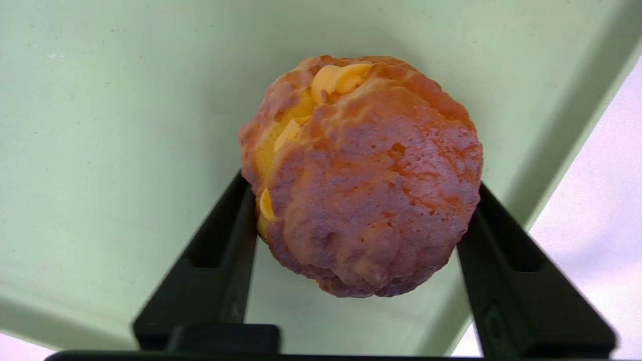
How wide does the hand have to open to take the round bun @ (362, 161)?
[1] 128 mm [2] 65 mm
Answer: [2]
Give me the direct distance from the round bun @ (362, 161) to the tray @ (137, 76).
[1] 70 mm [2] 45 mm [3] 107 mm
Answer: [3]
